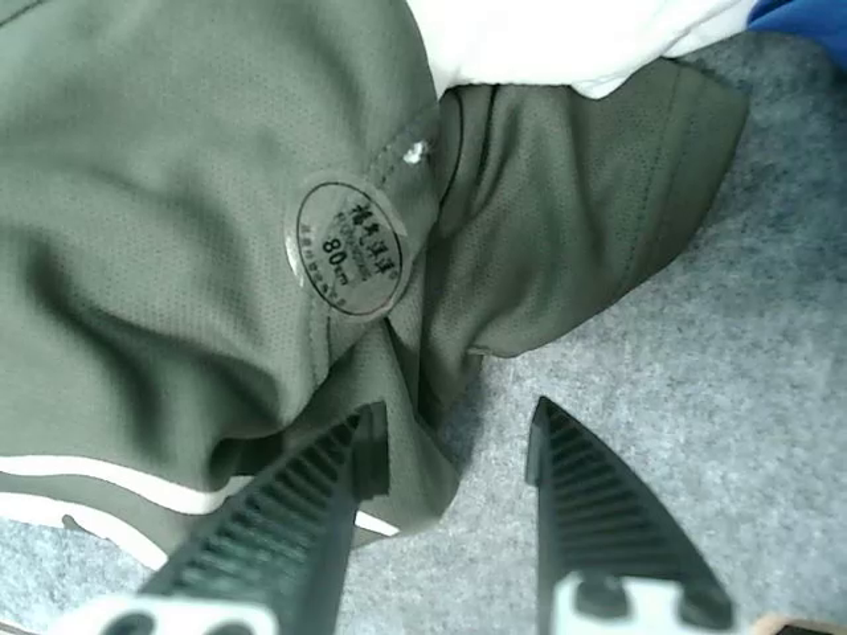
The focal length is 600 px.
<question>How much jaw opening does the round sticker at <348, 241> require? [centimeters] No need to be exact. Reply in plain English.</question>
<answer>To grasp the round sticker at <348, 241>, the gripper must open about 2 cm.</answer>
<question>Checking: how far is the round sticker at <348, 241> from my camera right now? [centimeters] No need to be exact. Reply in plain English.</question>
<answer>The round sticker at <348, 241> appears at a camera distance of 13 cm.</answer>
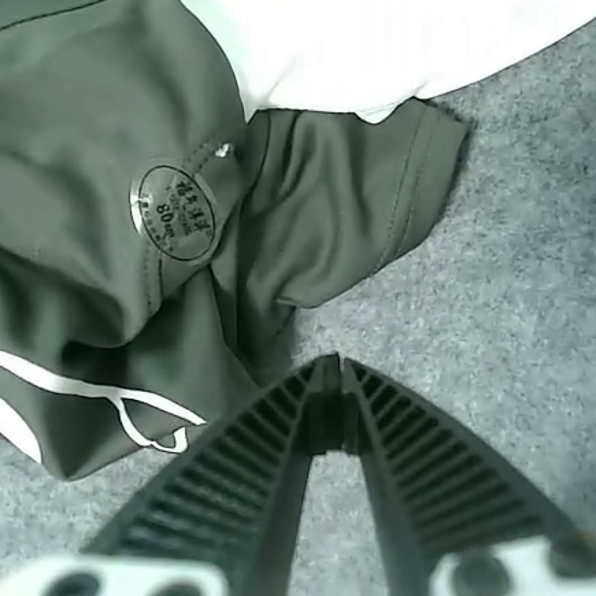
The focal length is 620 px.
<question>How much jaw opening does the round label at <176, 211> require? [centimeters] No need to be exact. Reply in plain English.</question>
<answer>To grasp the round label at <176, 211>, the gripper must open about 3 cm.</answer>
<question>Checking: how far is the round label at <176, 211> from my camera right now? [centimeters] No need to be exact. Reply in plain English.</question>
<answer>The round label at <176, 211> appears at a camera distance of 20 cm.</answer>
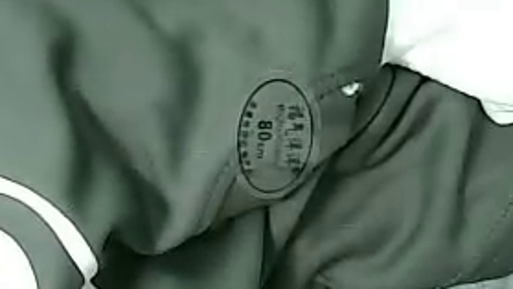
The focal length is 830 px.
<question>Checking: how far is the round label at <278, 115> from my camera right now? [centimeters] No need to be exact. Reply in plain English.</question>
<answer>The round label at <278, 115> appears at a camera distance of 23 cm.</answer>
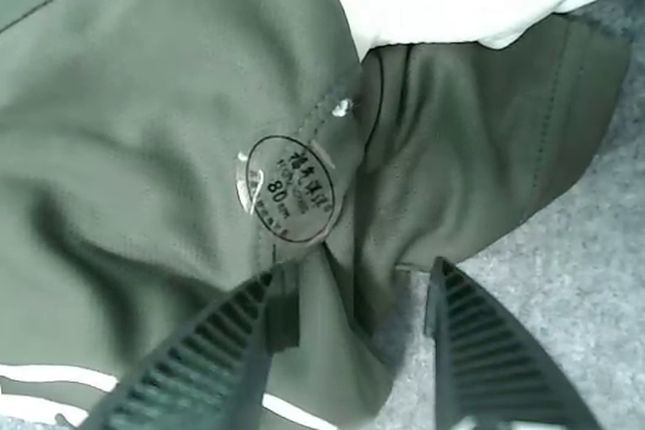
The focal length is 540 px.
<question>Checking: how far is the round sticker at <291, 193> from my camera right now? [centimeters] No need to be exact. Reply in plain English.</question>
<answer>The round sticker at <291, 193> appears at a camera distance of 14 cm.</answer>
